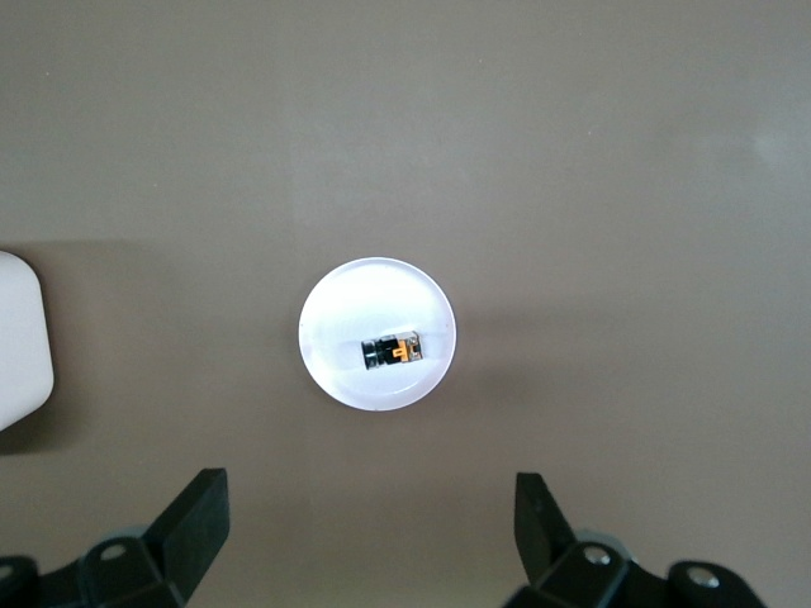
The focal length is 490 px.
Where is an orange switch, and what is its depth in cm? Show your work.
Pixel: (390, 348)
Endpoints: (363, 355), (420, 345)
Apparent size = √((420 − 363)² + (355 − 345)²) = 58 px
True size ≈ 6.7 cm
Distance from the camera = focal length × true size ÷ apparent size = 490 × 6.7 ÷ 58 = 56.6 cm
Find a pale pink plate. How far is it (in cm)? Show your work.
Pixel: (341, 310)
Endpoints: (298, 334), (456, 334)
Apparent size = 456 − 298 = 158 px
True size ≈ 18.7 cm
Distance from the camera = focal length × true size ÷ apparent size = 490 × 18.7 ÷ 158 = 58.0 cm
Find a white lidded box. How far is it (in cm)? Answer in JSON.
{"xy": [19, 336], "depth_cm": 52.3}
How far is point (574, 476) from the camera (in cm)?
62.7
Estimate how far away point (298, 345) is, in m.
0.60
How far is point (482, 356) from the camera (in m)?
0.60
